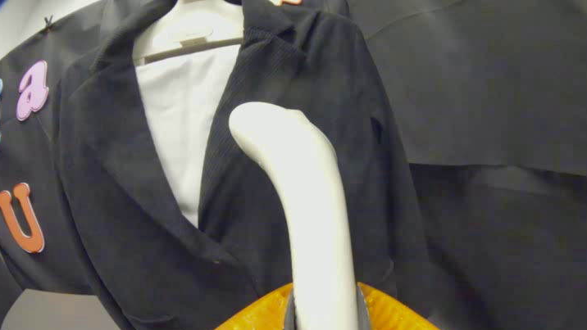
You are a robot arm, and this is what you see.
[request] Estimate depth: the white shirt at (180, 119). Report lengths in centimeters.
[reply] 25.0 cm.
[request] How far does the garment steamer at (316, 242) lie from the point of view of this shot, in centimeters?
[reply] 11.9 cm.
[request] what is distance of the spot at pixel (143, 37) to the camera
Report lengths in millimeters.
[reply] 250 mm.
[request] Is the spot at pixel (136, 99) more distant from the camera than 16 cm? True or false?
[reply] True.
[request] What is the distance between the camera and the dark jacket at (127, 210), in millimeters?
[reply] 221 mm.
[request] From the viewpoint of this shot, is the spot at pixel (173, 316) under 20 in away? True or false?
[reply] True.
